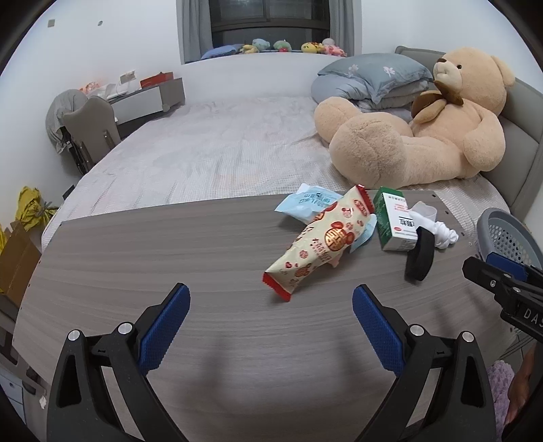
The distance of the surface at [215, 107] from the knotted white cloth at [441, 233] is about 141.0 centimetres.
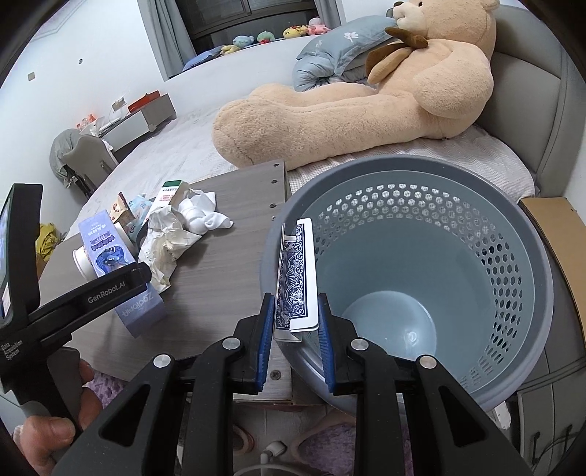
The distance of the bin at [476, 205] from the card box at [297, 278] is about 22.5 centimetres.
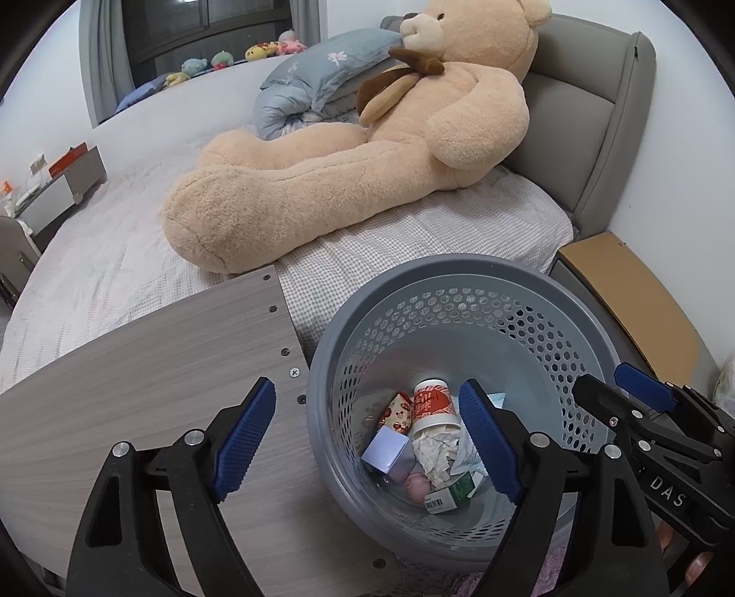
The distance of the grey perforated trash basket at [460, 276] from the lilac box at [385, 453] is about 18.9 centimetres.
